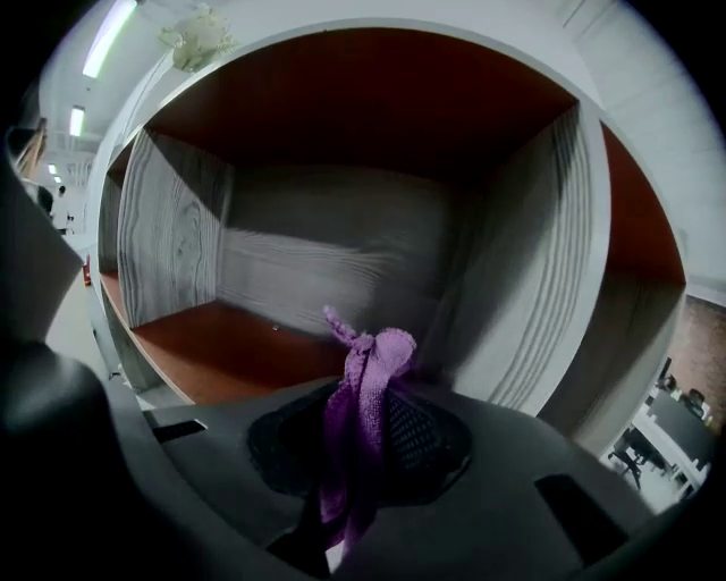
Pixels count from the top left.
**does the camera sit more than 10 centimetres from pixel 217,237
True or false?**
true

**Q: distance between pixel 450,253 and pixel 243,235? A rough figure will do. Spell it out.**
twenty-five centimetres

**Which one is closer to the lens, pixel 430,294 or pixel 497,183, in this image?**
pixel 497,183

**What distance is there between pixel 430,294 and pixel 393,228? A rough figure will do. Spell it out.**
eight centimetres

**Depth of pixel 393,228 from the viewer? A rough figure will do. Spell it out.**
seventeen centimetres

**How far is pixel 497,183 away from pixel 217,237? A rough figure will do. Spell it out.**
thirty-two centimetres

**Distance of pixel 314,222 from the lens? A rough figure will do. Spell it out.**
eighteen centimetres

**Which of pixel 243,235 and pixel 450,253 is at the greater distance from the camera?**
pixel 243,235

